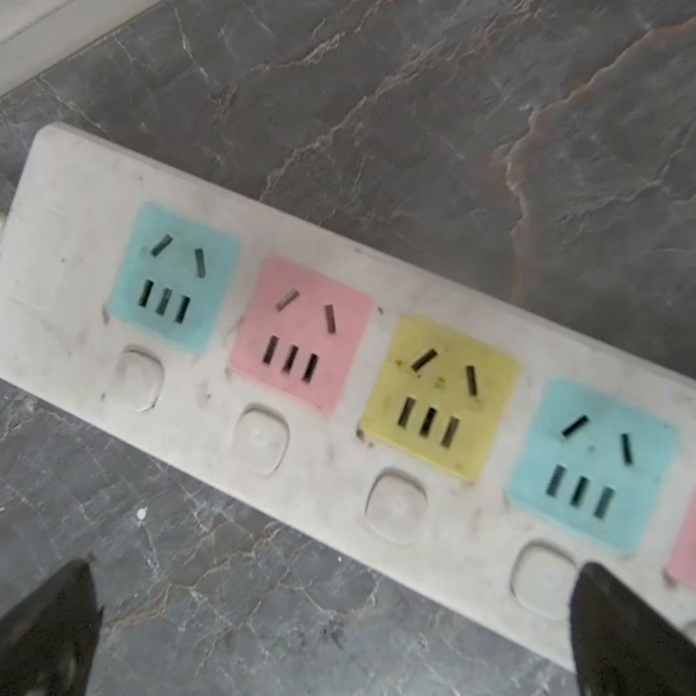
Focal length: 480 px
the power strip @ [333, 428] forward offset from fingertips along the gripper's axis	48 millimetres.
